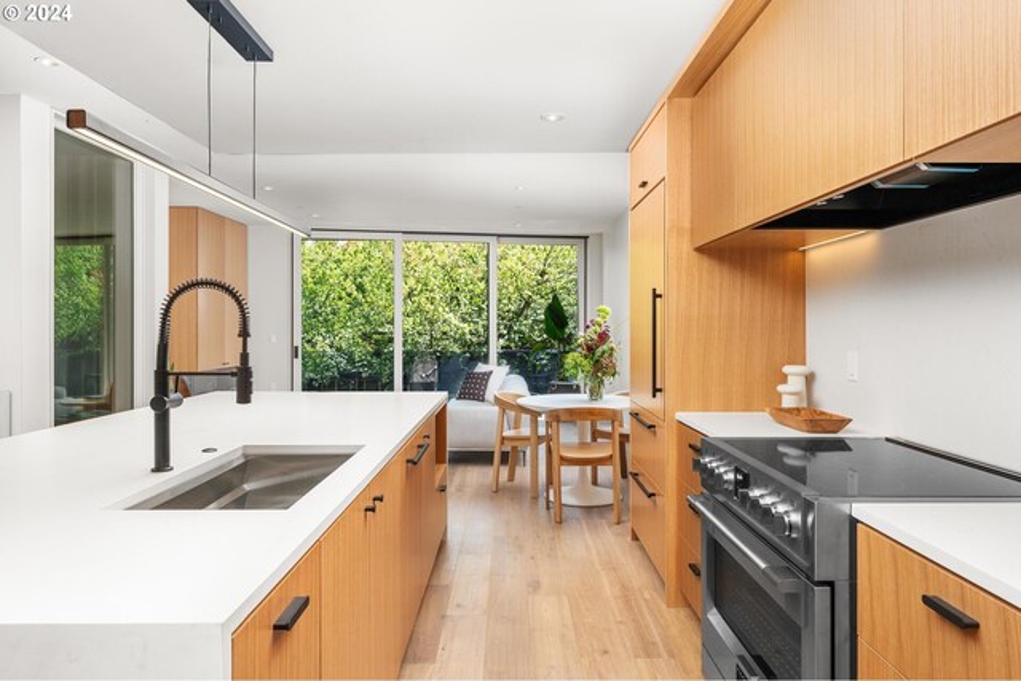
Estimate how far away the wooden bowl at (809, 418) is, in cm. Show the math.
Opposite edges: (767, 413), (851, 420)
True size ~ 29.4 cm
Size in the image = sqrt((851 - 767)**2 + (420 - 413)**2) = 84 px
Focal length ~ 620 px
Depth = focal length * true size / size in the image = 620 * 29.4 / 84 = 217.0 cm
